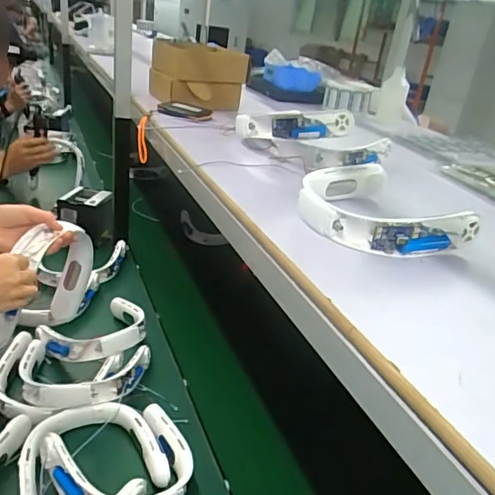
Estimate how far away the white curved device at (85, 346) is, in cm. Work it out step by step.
Edges: (45, 351), (145, 315)
Real size ≈ 24.2 cm
Size in pixels = √((145 − 45)² + (351 − 315)²) = 106 px
Focal length ≈ 470 px
Distance from the camera = focal length × real size ÷ size in pixels = 470 × 24.2 ÷ 106 = 107.3 cm
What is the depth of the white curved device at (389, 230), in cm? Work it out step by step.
Edges: (305, 174), (455, 249)
Real size ≈ 22.7 cm
Size in pixels = √((455 − 305)² + (249 − 174)²) = 168 px
Distance from the camera = focal length × real size ÷ size in pixels = 470 × 22.7 ÷ 168 = 63.5 cm
